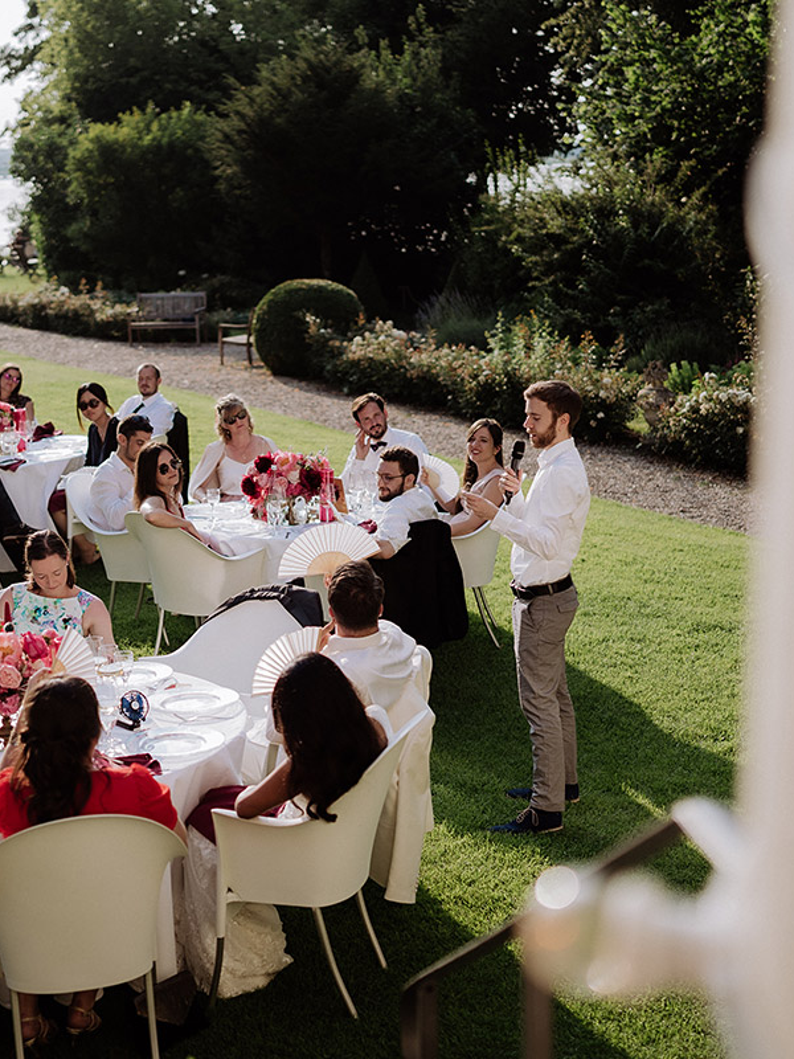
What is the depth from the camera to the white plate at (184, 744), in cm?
459.4
